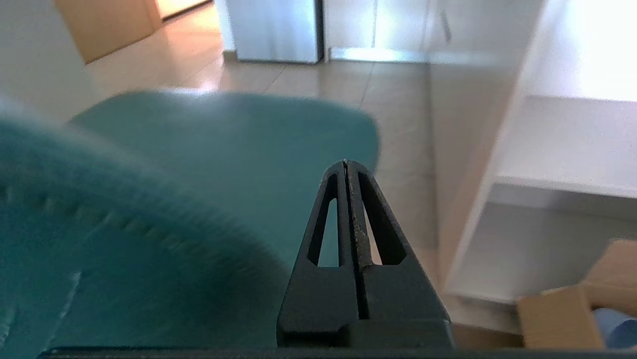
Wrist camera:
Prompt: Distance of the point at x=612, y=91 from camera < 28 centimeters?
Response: No

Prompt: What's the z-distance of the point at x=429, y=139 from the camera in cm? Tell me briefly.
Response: About 145.1 centimeters.

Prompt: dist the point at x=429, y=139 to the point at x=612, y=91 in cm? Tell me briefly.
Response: That's roughly 79.6 centimeters.

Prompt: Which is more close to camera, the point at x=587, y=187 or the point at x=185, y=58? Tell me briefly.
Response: The point at x=587, y=187, I think.

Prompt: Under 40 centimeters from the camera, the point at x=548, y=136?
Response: No

